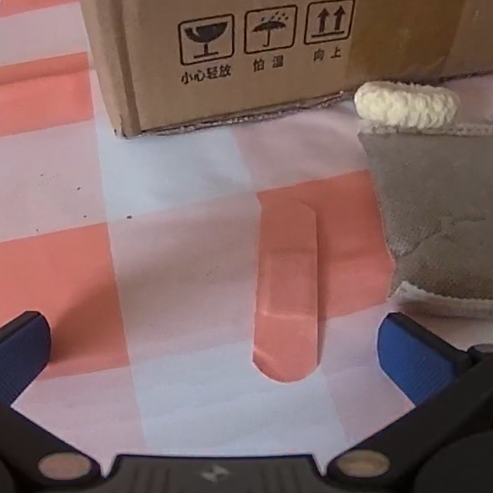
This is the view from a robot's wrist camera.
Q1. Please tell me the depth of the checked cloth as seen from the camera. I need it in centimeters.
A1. I'd estimate 19.0 centimetres.

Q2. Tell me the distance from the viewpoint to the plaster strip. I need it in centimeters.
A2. Estimated at 15.8 centimetres.

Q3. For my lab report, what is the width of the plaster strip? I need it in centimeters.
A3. 2.0 centimetres

